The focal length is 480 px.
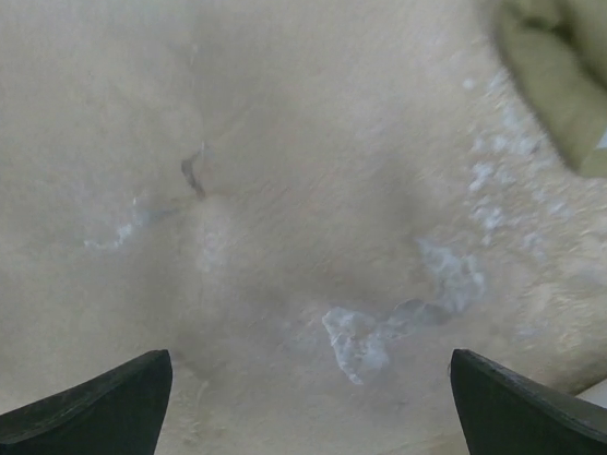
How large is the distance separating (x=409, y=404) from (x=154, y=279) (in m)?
0.102

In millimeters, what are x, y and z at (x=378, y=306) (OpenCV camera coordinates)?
(25, 27, 159)

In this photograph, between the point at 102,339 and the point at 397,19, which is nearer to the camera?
the point at 397,19

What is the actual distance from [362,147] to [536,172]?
0.056m

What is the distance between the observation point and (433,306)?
160 mm

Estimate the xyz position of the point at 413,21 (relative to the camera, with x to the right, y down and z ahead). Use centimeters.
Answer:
(3.0, -5.7, 13.1)

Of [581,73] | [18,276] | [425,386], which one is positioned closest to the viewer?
[581,73]

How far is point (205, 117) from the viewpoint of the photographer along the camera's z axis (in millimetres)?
137

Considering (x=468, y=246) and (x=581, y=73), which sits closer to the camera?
(x=581, y=73)

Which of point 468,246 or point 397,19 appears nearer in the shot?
point 397,19

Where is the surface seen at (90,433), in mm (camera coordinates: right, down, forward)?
(-42, 40, 92)

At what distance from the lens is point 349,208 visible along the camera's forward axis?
0.148m

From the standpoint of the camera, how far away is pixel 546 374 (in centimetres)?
17.1

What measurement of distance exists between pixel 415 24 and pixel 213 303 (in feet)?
0.343

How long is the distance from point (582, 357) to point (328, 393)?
95mm

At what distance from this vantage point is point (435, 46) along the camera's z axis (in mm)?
134

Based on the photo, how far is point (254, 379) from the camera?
0.167 metres

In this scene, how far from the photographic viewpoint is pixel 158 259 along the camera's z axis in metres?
0.151

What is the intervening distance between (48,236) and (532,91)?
15.0 cm

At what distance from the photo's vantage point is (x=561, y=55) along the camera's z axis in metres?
0.125

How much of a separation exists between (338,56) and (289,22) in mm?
16

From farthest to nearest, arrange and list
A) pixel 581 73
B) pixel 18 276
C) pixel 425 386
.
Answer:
pixel 425 386, pixel 18 276, pixel 581 73

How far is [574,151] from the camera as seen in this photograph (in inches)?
5.45
